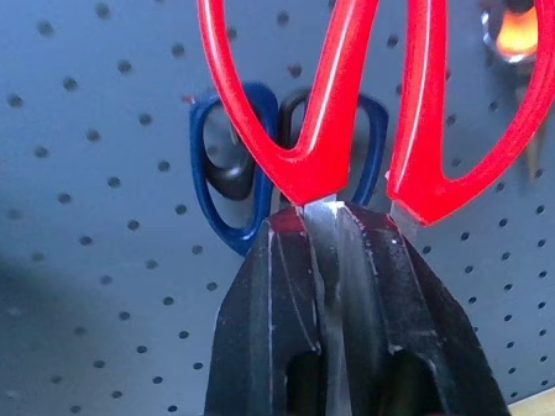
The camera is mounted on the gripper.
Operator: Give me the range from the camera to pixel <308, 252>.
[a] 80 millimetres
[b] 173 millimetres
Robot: a
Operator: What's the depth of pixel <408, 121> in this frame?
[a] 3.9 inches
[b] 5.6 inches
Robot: a
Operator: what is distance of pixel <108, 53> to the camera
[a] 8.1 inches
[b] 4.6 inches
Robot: a
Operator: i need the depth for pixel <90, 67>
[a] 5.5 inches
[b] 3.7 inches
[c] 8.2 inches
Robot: c
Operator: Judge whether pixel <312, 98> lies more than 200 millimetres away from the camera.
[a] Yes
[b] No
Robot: b
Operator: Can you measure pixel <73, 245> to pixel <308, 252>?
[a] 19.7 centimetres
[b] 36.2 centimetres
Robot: a
